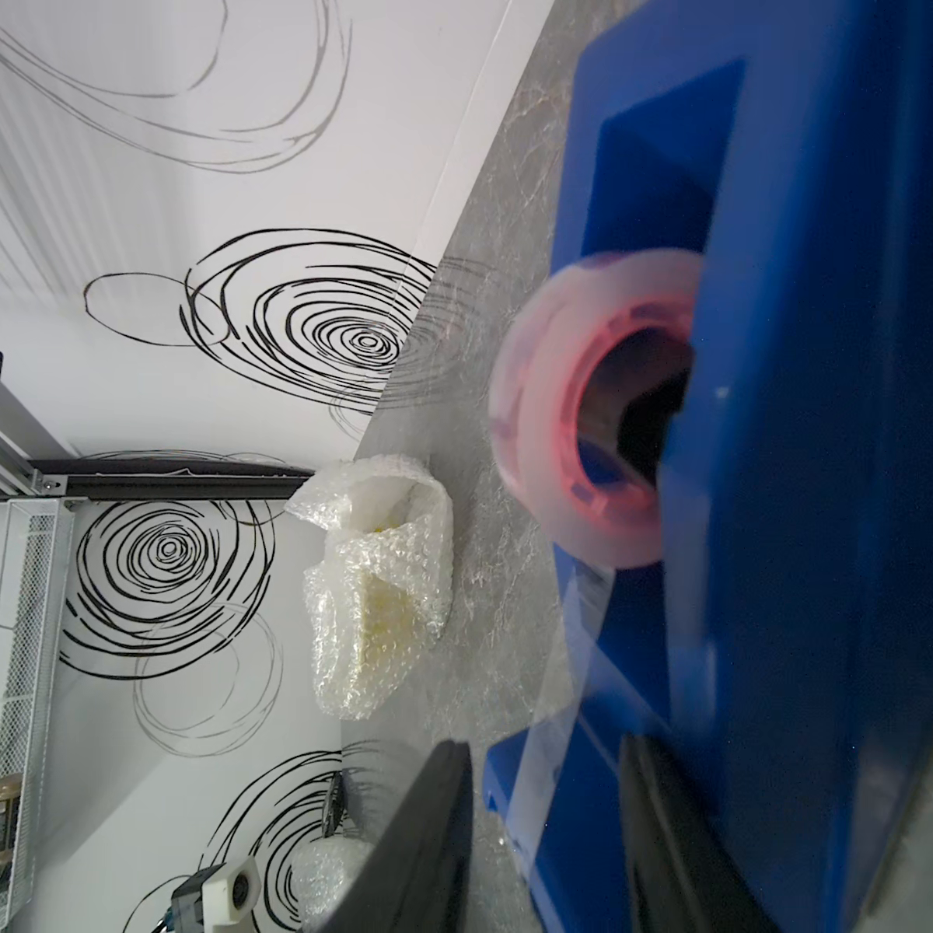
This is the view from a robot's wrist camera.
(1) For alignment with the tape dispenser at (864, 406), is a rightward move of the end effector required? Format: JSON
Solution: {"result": true}
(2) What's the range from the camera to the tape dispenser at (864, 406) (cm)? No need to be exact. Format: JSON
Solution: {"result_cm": 6}
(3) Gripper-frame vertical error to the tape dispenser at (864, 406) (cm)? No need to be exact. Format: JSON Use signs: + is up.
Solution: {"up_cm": 7}
